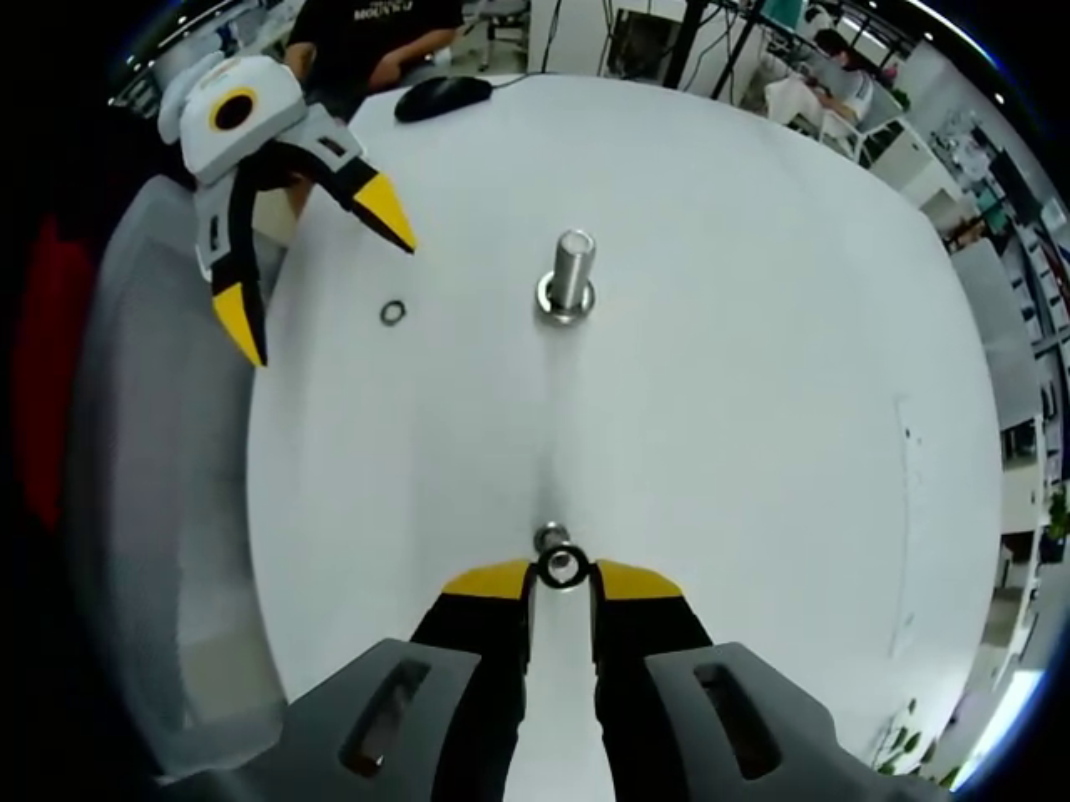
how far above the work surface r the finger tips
The fingertips are 6.5 cm off the work surface.
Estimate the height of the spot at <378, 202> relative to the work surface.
Relative to the work surface, the height of the spot at <378, 202> is 7.7 cm.
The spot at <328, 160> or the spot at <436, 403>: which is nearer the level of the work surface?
The one that's lower is the spot at <436, 403>.
